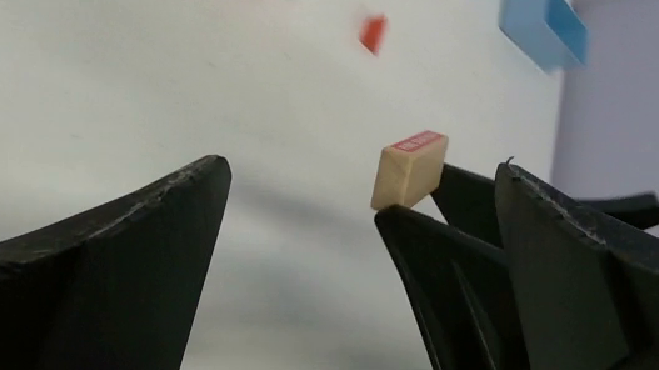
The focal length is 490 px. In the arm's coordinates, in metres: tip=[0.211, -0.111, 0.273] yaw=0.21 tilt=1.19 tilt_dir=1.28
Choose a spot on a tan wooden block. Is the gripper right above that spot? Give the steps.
Tan wooden block: pixel (410, 163)
Where the gripper would land: (62, 157)
Gap right in the picture ≈ 0.056 m
Gap up in the picture ≈ 0.001 m
Picture right, in the arm's axes = (cos(yaw), sin(yaw)) = (cos(0.21), sin(0.21)) = (0.978, 0.208)
Picture up, in the arm's axes = (-sin(yaw), cos(yaw)) = (-0.208, 0.978)
Move = gap right · picture right + gap up · picture up = 0.056 · (0.978, 0.208) + 0.001 · (-0.208, 0.978) = (0.055, 0.013) m
New position = tip + move = (0.211, -0.111) + (0.055, 0.013) = (0.266, -0.098) m
Distance to move = √(0.055² + 0.013²) = 0.057 m
Lined up (within 0.02 m)? 0.057 ≥ 0.02, so no
